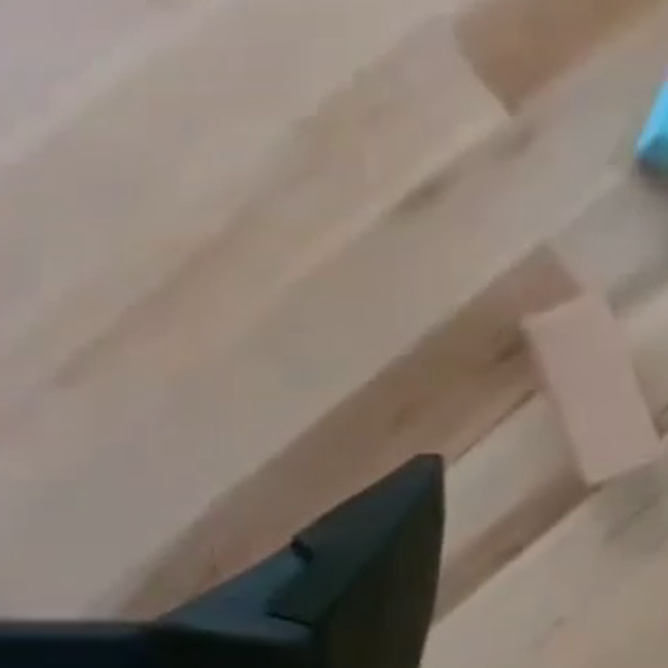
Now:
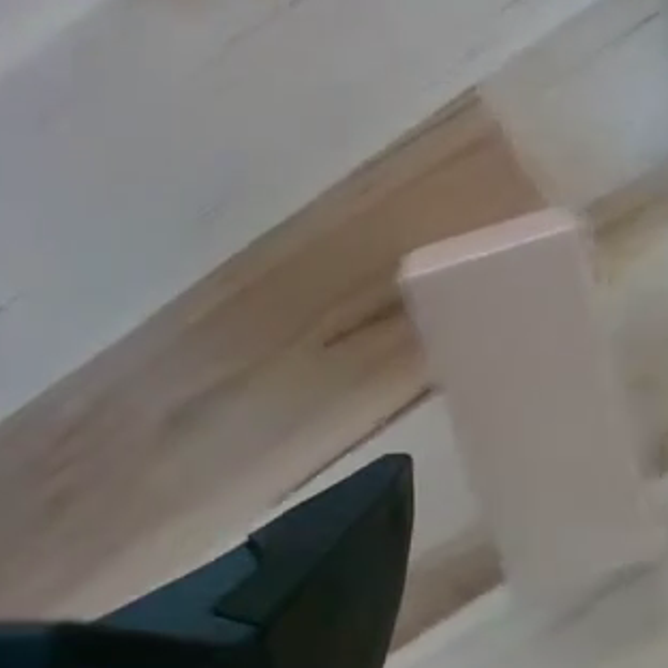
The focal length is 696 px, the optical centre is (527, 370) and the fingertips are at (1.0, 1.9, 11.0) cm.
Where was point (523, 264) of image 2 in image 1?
[582, 315]
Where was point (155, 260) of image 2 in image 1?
[391, 334]
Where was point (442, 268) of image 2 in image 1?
[546, 318]
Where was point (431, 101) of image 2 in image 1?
[523, 249]
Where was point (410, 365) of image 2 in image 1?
[522, 379]
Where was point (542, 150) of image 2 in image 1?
[580, 268]
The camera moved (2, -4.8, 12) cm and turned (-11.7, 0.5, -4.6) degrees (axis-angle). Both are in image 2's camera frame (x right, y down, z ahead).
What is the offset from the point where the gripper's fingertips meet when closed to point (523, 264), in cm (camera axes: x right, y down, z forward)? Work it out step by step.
Match in image 1: (582, 315)
Lens distortion: small
With the camera's turn undone = (582, 315) rotated by (11.7, -0.5, 4.6) degrees = (588, 172)
Parallax in y = 172 - 264 = -92 px
Pixels from centre = 172 - 370 = -198 px
Depth = (focal length * move down - pixels from centre * move ahead) / parallax = (696 * (-4.8) - (-198) * 12) / (-92) = (-3340.8 - (-2376)) / (-92) = -964.8 / (-92) = 10.5 cm
Right of the camera = (x - centre x) * depth / focal length = (523 - 527) * 10.5 / 696 = -0.1 cm
Down from the camera = (y - centre y) * depth / focal length = (264 - 370) * 10.5 / 696 = -1.6 cm
From the fingertips = (right, down, depth) - fingertips = (-0.1, -1.6, 10.5) - (1.0, 1.9, 11.0) = (-1.1, -3.5, -0.5) cm
If I closed now, would that point be between the fingertips? no
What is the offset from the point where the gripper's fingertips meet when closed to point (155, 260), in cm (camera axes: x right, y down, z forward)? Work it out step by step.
Match in image 1: (391, 334)
Lens distortion: small
With the camera's turn undone = (391, 334) rotated by (11.7, -0.5, 4.6) degrees = (389, 176)
Parallax in x = 389 - 155 = 234 px
Pixels from centre = 389 - 527 = -138 px
Depth = (focal length * move right - pixels from centre * move ahead) / parallax = (696 * 2 - (-138) * 12) / 234 = (1392 - (-1656)) / 234 = 3048 / 234 = 13.0 cm
Right of the camera = (x - centre x) * depth / focal length = (155 - 527) * 13.0 / 696 = -6.9 cm
Down from the camera = (y - centre y) * depth / focal length = (260 - 370) * 13.0 / 696 = -2.1 cm
From the fingertips = (right, down, depth) - fingertips = (-6.9, -2.1, 13.0) - (1.0, 1.9, 11.0) = (-7.9, -4.0, 2.0) cm
If I closed now, would that point be between the fingertips? no
